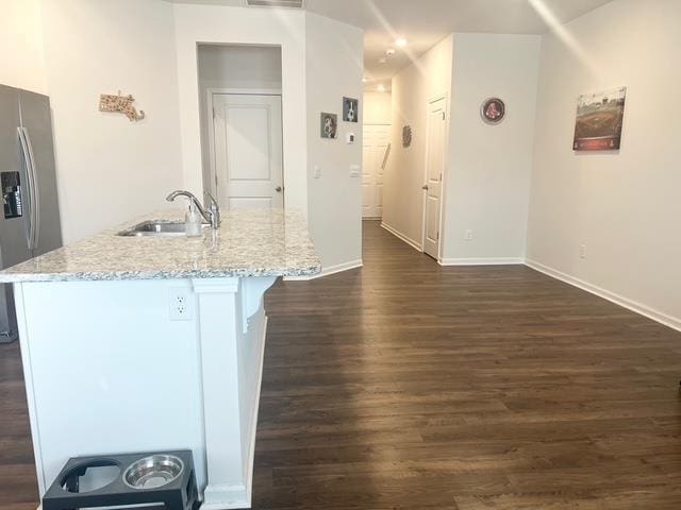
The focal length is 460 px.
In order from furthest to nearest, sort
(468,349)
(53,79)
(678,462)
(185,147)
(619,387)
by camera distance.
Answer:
(185,147), (53,79), (468,349), (619,387), (678,462)

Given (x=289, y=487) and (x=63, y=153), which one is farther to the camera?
(x=63, y=153)

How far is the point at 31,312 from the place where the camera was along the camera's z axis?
145 cm

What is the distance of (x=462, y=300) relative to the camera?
13.7ft

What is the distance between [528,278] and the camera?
4957 mm

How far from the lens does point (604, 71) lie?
13.8ft

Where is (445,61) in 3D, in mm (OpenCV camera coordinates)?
(1240, -2298, 5410)

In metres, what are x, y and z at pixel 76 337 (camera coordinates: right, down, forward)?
(-0.86, 0.27, 1.48)

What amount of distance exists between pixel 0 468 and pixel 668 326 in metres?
4.21

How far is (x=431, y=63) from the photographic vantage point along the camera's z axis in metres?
5.91

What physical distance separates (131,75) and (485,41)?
378cm

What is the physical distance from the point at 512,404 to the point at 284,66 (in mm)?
3702

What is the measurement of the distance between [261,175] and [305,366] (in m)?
3.31

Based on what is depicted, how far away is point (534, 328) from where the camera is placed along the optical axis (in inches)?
136

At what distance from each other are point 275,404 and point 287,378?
0.93 feet

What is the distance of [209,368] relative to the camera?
151cm

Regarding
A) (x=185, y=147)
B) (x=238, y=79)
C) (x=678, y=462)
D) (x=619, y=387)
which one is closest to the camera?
(x=678, y=462)

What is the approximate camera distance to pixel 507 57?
207 inches

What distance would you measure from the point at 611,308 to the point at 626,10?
2565 mm

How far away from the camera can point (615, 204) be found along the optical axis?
13.4 feet

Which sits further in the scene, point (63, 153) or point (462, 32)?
point (462, 32)

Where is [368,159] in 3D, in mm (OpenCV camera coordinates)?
(626, -2116, 10156)

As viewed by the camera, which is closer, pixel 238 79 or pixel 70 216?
pixel 70 216
